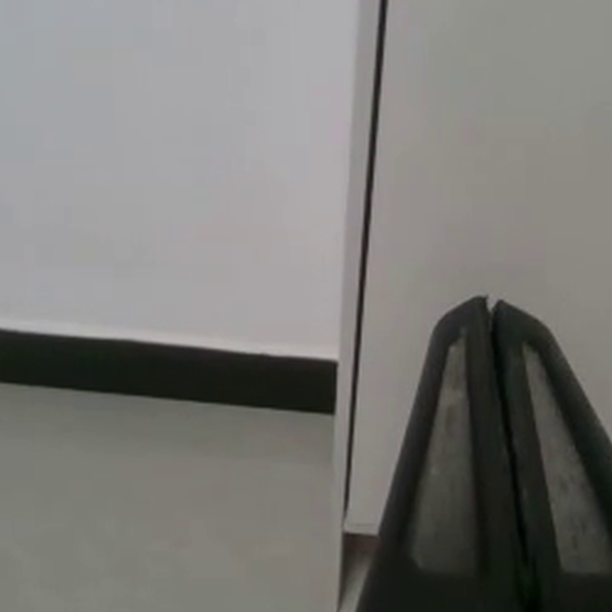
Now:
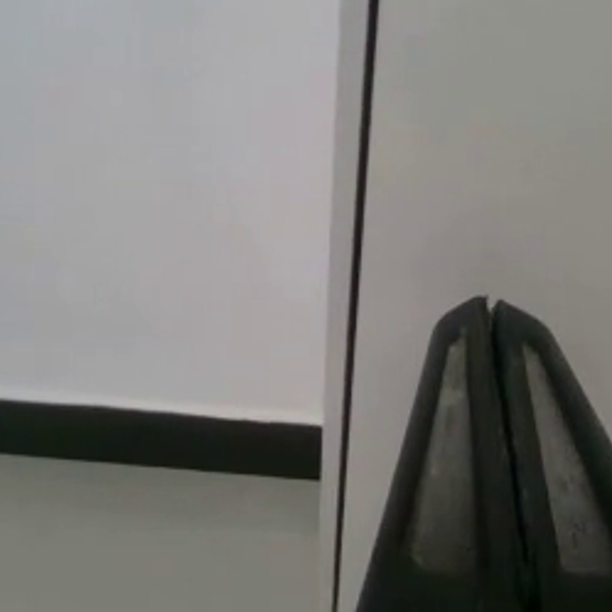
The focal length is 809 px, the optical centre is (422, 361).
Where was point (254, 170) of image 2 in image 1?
[276, 117]
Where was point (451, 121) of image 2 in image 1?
[454, 29]
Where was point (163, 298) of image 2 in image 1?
[192, 237]
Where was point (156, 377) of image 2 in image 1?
[182, 312]
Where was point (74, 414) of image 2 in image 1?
[107, 347]
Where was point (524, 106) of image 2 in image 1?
[511, 17]
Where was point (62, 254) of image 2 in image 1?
[103, 195]
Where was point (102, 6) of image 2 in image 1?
out of view
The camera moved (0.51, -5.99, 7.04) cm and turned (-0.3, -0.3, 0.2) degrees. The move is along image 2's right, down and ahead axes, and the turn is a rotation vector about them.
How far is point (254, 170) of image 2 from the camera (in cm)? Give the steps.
In image 1: (276, 117)
Lens distortion: small
Corrected for the turn = (276, 117) rotated by (0.3, 0.3, -0.2) degrees = (279, 113)
Parallax in y = 113 - 170 = -57 px
Pixels from centre = 113 - 361 = -248 px
Depth = (focal length * move down - pixels from centre * move ahead) / parallax = (809 * (-5.99) - (-248) * 7.04) / (-57) = (-4845.91 - (-1745.92)) / (-57) = -3099.99 / (-57) = 54.4 cm
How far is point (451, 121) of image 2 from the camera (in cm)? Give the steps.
In image 1: (454, 29)
Lens distortion: small
Corrected for the turn = (454, 29) rotated by (0.3, 0.3, -0.2) degrees = (457, 24)
Parallax in y = 24 - 121 = -97 px
Pixels from centre = 24 - 361 = -337 px
Depth = (focal length * move down - pixels from centre * move ahead) / parallax = (809 * (-5.99) - (-337) * 7.04) / (-97) = (-4845.91 - (-2372.48)) / (-97) = -2473.43 / (-97) = 25.5 cm
